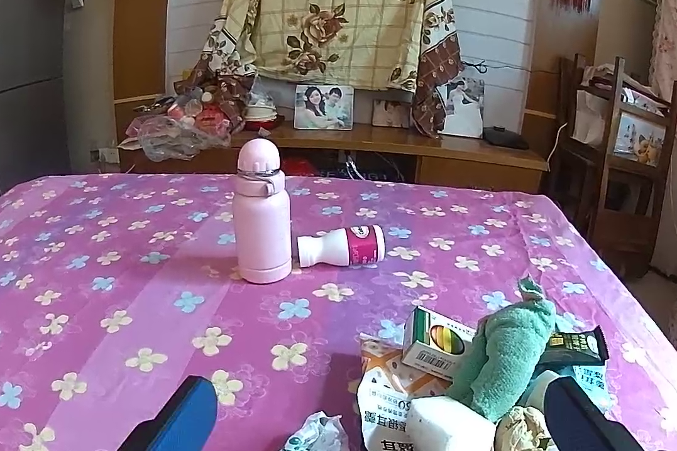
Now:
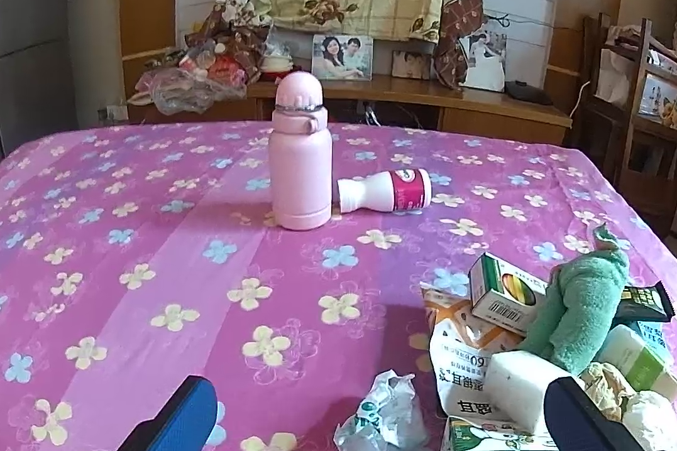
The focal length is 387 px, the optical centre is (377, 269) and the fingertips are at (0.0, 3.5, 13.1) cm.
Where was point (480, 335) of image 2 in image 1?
[410, 381]
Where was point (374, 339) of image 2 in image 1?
[317, 384]
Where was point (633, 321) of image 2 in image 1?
[567, 366]
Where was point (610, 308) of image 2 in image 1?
[529, 356]
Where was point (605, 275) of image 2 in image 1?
[525, 325]
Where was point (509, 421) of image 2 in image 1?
out of view
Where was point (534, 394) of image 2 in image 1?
[440, 435]
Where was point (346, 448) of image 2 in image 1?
out of view
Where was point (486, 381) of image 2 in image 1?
[407, 423]
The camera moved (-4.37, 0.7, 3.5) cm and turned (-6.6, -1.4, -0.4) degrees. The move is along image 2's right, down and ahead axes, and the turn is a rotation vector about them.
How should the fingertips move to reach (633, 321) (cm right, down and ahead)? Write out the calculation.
Same point in image 1: (567, 366)
Lens distortion: too large to triangulate
Depth by eye ≈ 27.6 cm
Right of the camera ≈ 21.9 cm
Down from the camera ≈ 4.5 cm
Offset = (right, down, depth) - fingertips = (21.9, 4.5, 27.6) - (0.0, 3.5, 13.1) = (21.9, 1.0, 14.5) cm
Is that point where the fingertips would close? no
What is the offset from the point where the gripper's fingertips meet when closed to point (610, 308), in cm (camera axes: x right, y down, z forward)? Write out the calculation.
Same point in image 1: (529, 356)
Lens distortion: too large to triangulate
Depth by eye ≈ 23.4 cm
Right of the camera ≈ 16.3 cm
Down from the camera ≈ 2.8 cm
Offset = (right, down, depth) - fingertips = (16.3, 2.8, 23.4) - (0.0, 3.5, 13.1) = (16.3, -0.7, 10.3) cm
Is that point where the fingertips would close? no
